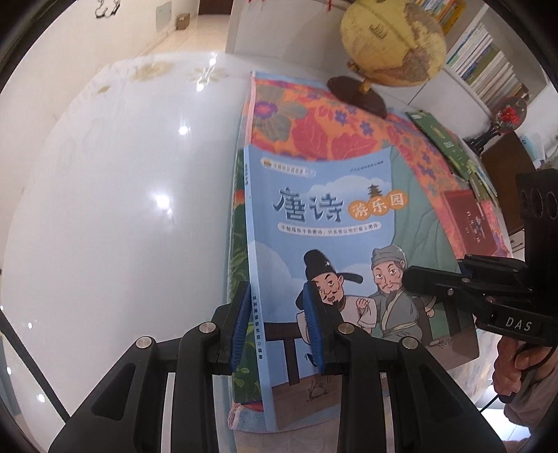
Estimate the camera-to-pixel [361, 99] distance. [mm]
318

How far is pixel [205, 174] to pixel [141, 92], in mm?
214

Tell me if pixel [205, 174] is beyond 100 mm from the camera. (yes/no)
yes

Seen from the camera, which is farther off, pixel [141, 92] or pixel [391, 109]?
pixel [391, 109]

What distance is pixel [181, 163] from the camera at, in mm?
198

